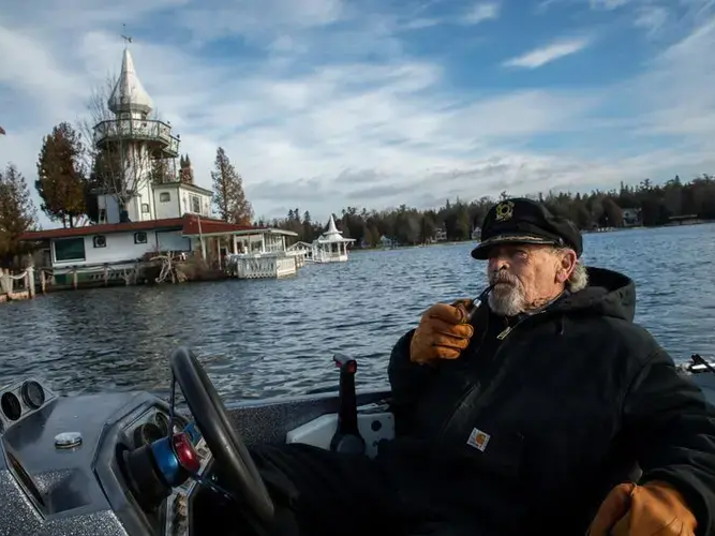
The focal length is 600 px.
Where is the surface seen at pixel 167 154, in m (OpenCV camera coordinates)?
(-16.80, -10.01, 53.27)

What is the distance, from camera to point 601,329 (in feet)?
8.26

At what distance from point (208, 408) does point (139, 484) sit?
16.1 inches

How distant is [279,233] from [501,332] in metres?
47.5

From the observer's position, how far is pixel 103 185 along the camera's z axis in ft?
165

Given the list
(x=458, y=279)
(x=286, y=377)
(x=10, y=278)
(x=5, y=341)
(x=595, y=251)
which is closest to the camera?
(x=286, y=377)

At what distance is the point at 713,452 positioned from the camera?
6.52ft

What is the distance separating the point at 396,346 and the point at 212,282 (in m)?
36.9

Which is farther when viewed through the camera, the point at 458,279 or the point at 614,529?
the point at 458,279

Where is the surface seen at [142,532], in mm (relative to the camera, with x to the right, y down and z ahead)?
(-618, 758, 1724)

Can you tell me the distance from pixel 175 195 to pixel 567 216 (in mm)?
48589

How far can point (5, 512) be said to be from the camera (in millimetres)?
1568

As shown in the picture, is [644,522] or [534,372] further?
[534,372]

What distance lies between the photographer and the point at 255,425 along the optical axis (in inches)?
146

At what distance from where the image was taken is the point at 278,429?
147 inches

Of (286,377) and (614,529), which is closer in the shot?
(614,529)

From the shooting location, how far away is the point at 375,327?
48.6 ft

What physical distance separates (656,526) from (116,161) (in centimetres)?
5123

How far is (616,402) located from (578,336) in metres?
0.33

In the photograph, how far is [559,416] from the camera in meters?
2.36

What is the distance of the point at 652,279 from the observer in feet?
73.3

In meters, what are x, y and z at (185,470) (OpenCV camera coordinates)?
(-0.53, 0.62, 1.84)

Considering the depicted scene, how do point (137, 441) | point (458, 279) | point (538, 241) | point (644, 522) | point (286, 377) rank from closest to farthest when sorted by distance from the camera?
point (644, 522)
point (137, 441)
point (538, 241)
point (286, 377)
point (458, 279)
